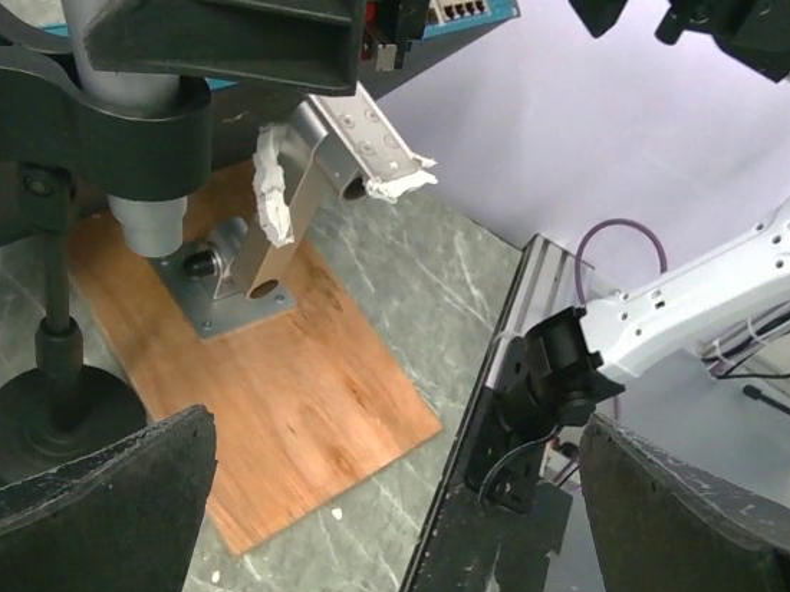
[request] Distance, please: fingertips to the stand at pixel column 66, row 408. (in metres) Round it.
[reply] It measures 0.36 metres.
